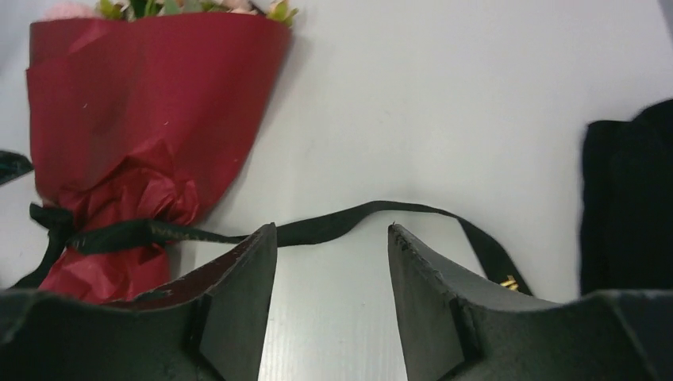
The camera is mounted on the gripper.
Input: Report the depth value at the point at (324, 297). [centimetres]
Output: ~28.2 cm
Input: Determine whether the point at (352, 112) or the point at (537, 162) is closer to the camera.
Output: the point at (537, 162)
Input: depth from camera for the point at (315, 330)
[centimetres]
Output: ~27.3 cm
